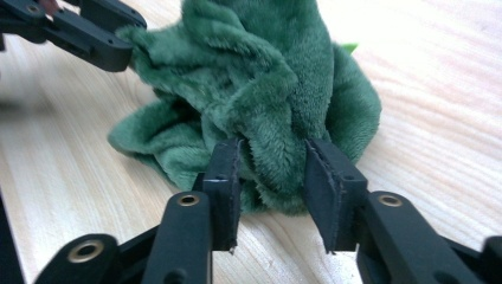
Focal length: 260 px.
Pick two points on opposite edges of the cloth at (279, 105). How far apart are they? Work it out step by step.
Physical span ≈ 11.7 cm
Endpoints: (157, 96), (379, 113)
Span in the image = √((379 − 157)² + (113 − 96)²) = 223 px
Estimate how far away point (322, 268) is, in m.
0.126
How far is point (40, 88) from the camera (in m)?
0.245
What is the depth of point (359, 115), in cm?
12.7
